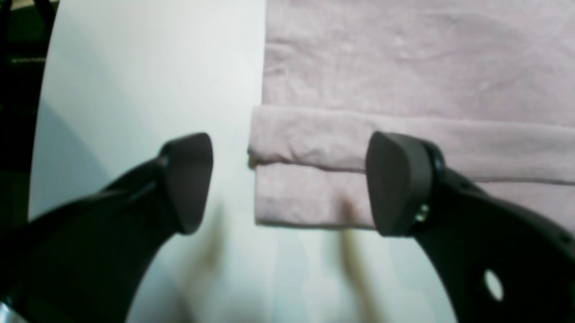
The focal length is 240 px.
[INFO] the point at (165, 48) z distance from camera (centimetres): 19
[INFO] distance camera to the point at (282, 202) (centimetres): 18
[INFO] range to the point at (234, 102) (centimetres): 19
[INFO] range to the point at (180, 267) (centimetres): 19
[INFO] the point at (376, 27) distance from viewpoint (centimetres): 18
